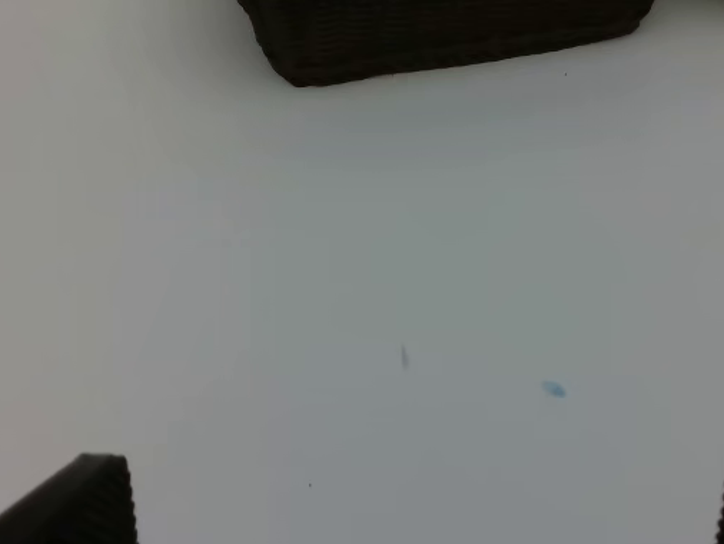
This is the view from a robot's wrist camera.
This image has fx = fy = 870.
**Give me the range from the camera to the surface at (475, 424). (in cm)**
35.4 cm

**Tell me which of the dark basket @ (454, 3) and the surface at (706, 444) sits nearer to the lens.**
The surface at (706, 444)

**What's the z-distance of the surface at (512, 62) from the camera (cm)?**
49.9 cm

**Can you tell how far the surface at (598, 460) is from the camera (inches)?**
13.5 in

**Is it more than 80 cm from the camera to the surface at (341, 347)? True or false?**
False

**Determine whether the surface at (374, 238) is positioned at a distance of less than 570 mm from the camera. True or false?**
True

